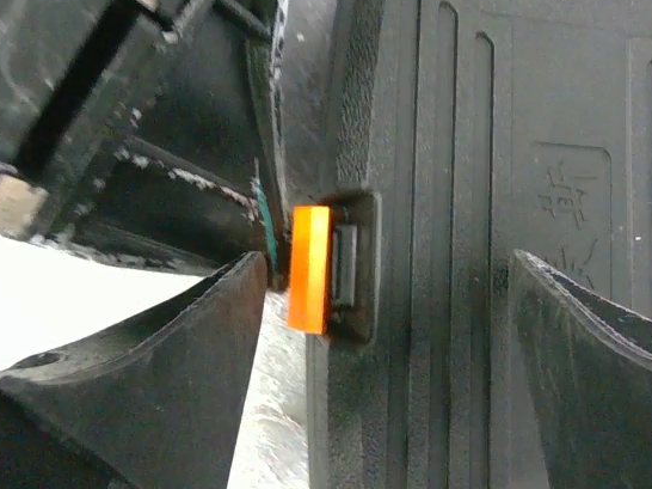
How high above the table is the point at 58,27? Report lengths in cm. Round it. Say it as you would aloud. twelve centimetres
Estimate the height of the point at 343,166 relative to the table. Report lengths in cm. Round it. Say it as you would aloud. six centimetres
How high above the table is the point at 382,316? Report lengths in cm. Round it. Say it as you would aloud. seven centimetres
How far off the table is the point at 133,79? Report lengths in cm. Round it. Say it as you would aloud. eleven centimetres
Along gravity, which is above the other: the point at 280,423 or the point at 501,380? the point at 501,380
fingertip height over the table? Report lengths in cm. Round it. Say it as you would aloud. six centimetres
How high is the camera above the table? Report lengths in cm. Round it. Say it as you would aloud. twenty-one centimetres
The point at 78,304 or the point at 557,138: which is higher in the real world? the point at 557,138
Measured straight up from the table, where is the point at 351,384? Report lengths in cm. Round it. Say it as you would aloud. six centimetres
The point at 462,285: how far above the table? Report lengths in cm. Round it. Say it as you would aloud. six centimetres
